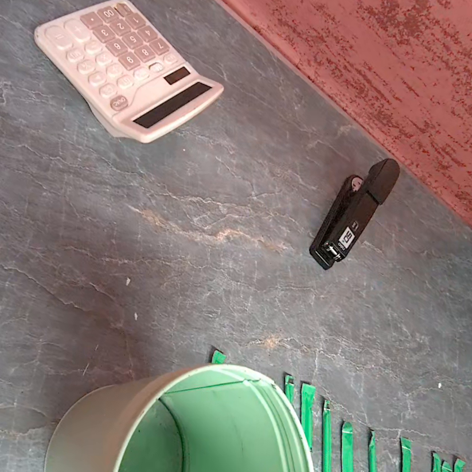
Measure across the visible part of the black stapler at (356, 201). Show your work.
Physical size ≈ 14.8 cm
Edge pixels: (317, 261), (385, 159)
Apparent size = √((385 - 317)² + (261 - 159)²) = 123 px
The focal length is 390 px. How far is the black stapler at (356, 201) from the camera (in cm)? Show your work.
Distance from the camera = focal length · physical size / apparent size = 390 · 14.8 / 123 = 46.9 cm
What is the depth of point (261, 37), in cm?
50.6
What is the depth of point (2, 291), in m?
0.285
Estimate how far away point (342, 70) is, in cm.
53.7
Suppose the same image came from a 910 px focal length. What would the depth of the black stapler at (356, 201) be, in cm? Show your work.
Distance from the camera = focal length · physical size / apparent size = 910 · 14.8 / 123 = 109.5 cm
